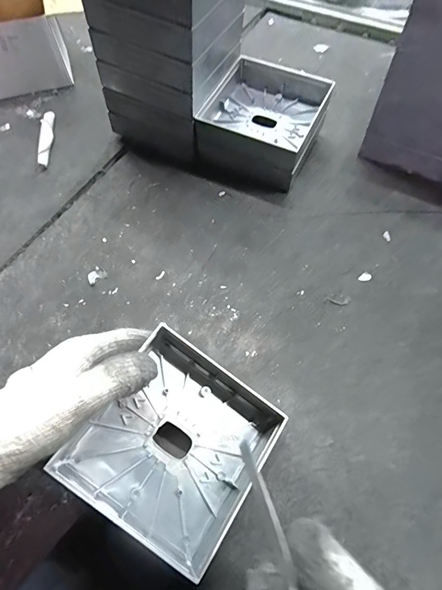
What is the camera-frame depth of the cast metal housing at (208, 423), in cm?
29.8
